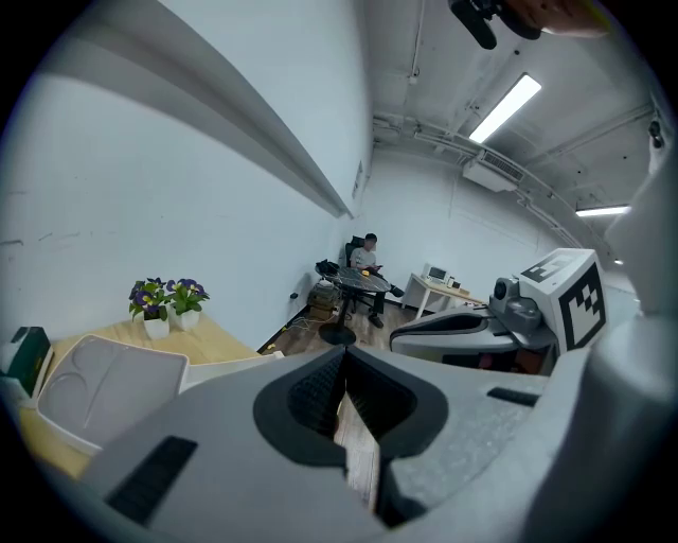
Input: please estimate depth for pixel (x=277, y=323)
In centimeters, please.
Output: 131.1 cm
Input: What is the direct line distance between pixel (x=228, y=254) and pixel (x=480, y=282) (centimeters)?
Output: 389.9 cm
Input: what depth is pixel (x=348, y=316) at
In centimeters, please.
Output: 213.2 cm
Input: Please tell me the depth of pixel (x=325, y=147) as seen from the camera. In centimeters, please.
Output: 90.0 cm
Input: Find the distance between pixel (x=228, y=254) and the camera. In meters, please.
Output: 0.643 m
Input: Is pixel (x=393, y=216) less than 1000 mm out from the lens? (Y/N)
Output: N
